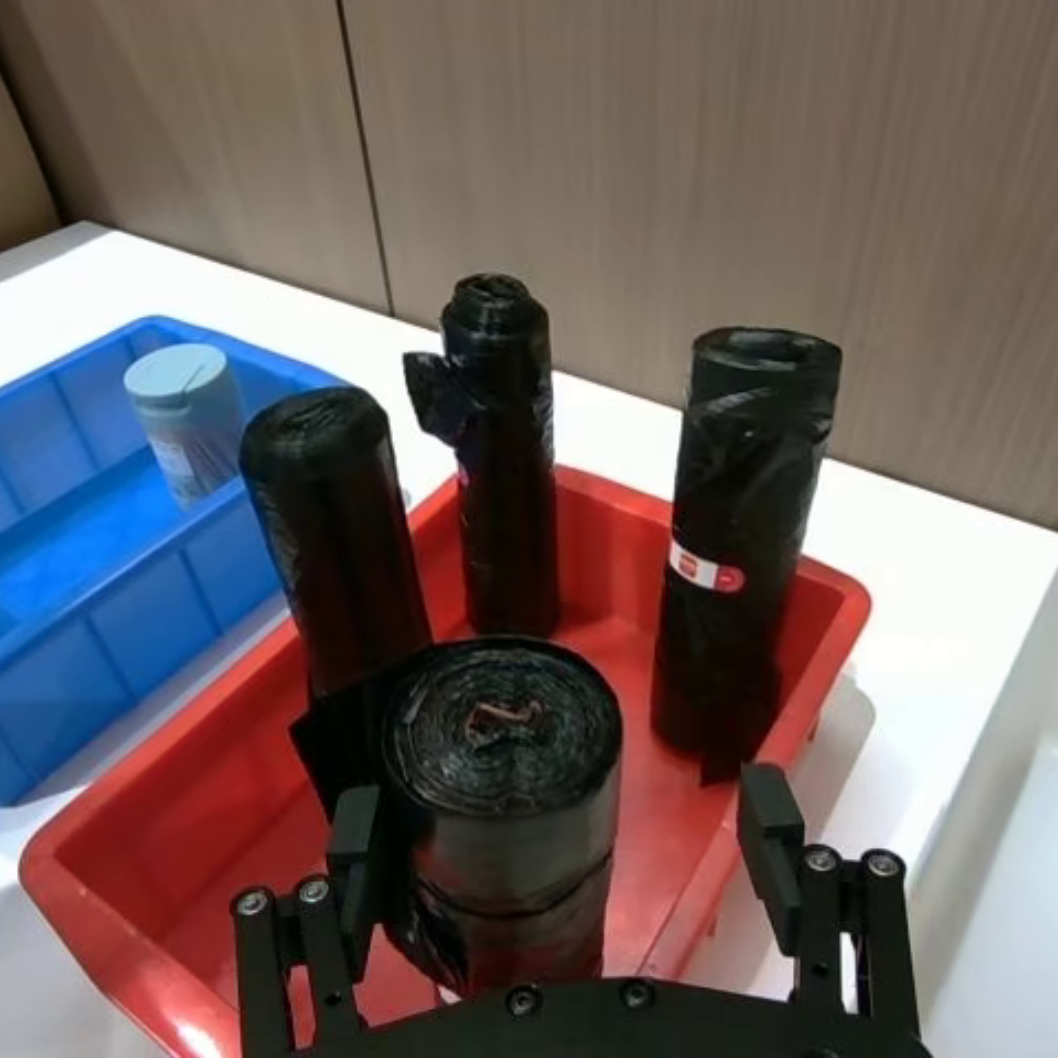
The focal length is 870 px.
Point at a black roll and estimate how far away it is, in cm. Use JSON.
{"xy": [754, 435], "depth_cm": 25.6}
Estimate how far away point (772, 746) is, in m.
0.267
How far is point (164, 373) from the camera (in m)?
0.421
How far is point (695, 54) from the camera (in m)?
0.407
